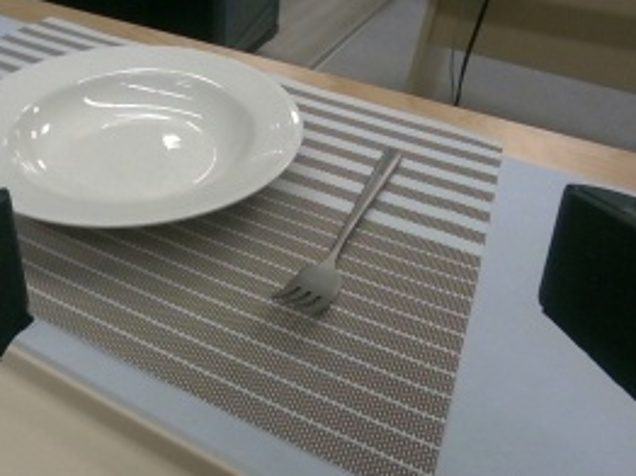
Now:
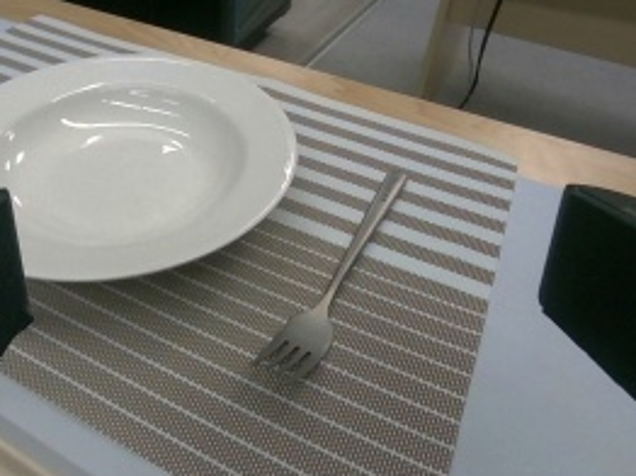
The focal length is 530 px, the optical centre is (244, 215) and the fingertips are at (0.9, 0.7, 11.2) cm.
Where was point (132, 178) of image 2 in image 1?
[148, 151]
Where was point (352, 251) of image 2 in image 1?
[354, 215]
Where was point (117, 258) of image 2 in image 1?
[130, 213]
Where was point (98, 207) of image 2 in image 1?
[117, 173]
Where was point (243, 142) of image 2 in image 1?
[252, 121]
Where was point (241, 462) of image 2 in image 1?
[262, 387]
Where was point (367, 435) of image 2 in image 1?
[376, 365]
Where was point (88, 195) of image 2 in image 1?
[108, 163]
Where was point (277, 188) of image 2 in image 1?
[284, 159]
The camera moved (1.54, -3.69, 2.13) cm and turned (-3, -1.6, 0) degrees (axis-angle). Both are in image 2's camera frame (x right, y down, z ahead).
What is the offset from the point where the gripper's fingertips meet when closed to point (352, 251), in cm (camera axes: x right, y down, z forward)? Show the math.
Same point in image 1: (354, 215)
Lens distortion: small
Corrected for the turn = (354, 215) rotated by (3, 1.6, 0) degrees = (370, 187)
Parallax in y = 187 - 251 = -64 px
Pixels from centre = 187 - 215 = -28 px
Depth = (focal length × move down - pixels from centre × move ahead) / parallax = (530 × (-3.69) - (-28) × 2.13) / (-64) = (-1955.7 - (-59.64)) / (-64) = -1896.06 / (-64) = 29.6 cm
Right of the camera = (x - centre x) × depth / focal length = (352 - 244) × 29.6 / 530 = 6.0 cm
Down from the camera = (y - centre y) × depth / focal length = (251 - 215) × 29.6 / 530 = 2.0 cm
Offset = (right, down, depth) - fingertips = (6.0, 2.0, 29.6) - (0.9, 0.7, 11.2) = (5.1, 1.3, 18.4) cm
Is that point where the fingertips would close? no
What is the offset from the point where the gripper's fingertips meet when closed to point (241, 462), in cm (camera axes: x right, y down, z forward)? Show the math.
Same point in image 1: (262, 387)
Lens distortion: small
Corrected for the turn = (262, 387) rotated by (3, 1.6, 0) degrees = (276, 357)
Parallax in y = 357 - 462 = -105 px
Pixels from centre = 357 - 215 = 142 px
Depth = (focal length × move down - pixels from centre × move ahead) / parallax = (530 × (-3.69) - 142 × 2.13) / (-105) = (-1955.7 - 302.46) / (-105) = -2258.16 / (-105) = 21.5 cm
Right of the camera = (x - centre x) × depth / focal length = (241 - 244) × 21.5 / 530 = -0.1 cm
Down from the camera = (y - centre y) × depth / focal length = (462 - 215) × 21.5 / 530 = 10.0 cm
Offset = (right, down, depth) - fingertips = (-0.1, 10.0, 21.5) - (0.9, 0.7, 11.2) = (-1.0, 9.3, 10.3) cm
Is that point where the fingertips would close? no
